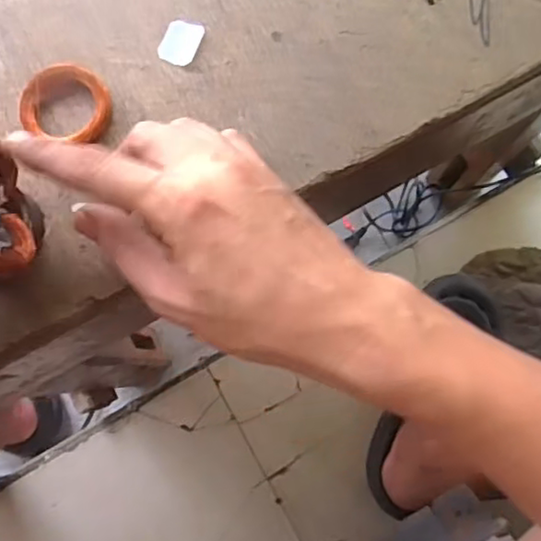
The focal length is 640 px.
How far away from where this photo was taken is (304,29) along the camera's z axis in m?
0.337

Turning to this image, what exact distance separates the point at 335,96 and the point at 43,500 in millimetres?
659

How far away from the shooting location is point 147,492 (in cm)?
78.9

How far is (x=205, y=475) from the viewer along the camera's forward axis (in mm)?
788

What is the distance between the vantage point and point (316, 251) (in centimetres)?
26.6

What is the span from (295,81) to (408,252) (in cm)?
51.9

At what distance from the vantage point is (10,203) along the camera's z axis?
311 millimetres

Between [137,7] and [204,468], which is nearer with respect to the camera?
[137,7]

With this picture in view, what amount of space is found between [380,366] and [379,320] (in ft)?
0.058

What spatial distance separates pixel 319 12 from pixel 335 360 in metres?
0.193

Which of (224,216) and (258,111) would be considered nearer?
(224,216)

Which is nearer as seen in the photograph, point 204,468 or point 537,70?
point 537,70

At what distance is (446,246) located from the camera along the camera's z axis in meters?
0.809

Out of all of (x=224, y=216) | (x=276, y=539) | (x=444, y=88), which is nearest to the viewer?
(x=224, y=216)

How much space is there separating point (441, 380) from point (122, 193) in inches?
5.75

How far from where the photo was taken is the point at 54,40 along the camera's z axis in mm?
342

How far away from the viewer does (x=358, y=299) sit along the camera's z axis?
262 mm

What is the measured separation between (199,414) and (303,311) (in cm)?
56.9

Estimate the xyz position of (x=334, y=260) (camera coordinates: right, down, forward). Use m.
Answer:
(0.027, -0.005, 0.270)

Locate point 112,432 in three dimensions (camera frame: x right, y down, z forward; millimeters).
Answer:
(-186, 189, 797)

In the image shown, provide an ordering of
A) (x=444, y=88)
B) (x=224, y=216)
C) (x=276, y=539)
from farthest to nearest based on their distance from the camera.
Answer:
(x=276, y=539) → (x=444, y=88) → (x=224, y=216)

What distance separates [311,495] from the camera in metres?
0.772

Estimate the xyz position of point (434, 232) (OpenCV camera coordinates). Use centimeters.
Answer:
(21.1, -5.0, 81.9)
